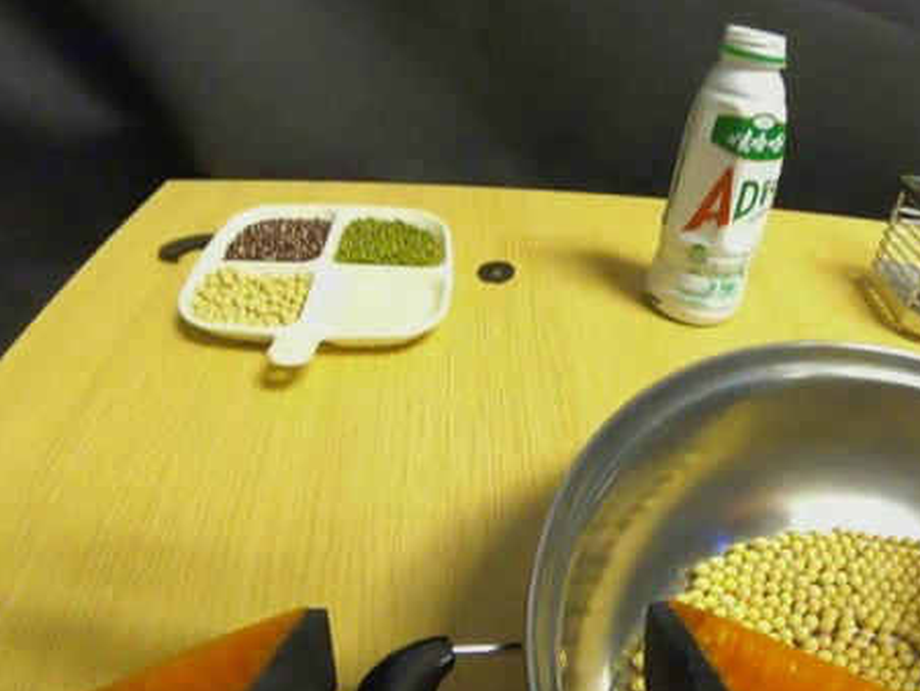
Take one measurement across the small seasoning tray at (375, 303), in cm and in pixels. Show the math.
True span ≈ 16.3 cm
Edges: (182, 286), (450, 286)
Span in pixels = 450 − 182 = 268 px
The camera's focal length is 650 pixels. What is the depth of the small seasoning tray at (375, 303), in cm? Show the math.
Depth = focal length × true span ÷ span in pixels = 650 × 16.3 ÷ 268 = 39.5 cm
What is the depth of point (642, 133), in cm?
64.0
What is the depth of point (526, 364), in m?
0.35
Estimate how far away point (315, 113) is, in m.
0.56
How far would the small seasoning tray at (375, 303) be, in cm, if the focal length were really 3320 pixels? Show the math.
Depth = focal length × true span ÷ span in pixels = 3320 × 16.3 ÷ 268 = 201.9 cm
